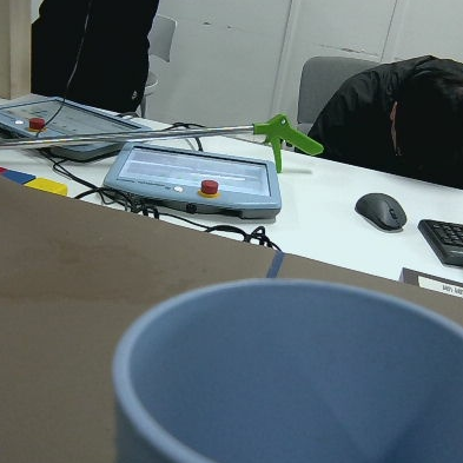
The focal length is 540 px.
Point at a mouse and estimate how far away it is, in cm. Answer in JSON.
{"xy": [381, 209], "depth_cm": 97.9}
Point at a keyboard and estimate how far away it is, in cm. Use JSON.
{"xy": [460, 244], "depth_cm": 90.1}
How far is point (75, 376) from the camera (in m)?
0.40
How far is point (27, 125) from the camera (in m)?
1.11
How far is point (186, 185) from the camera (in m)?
0.94
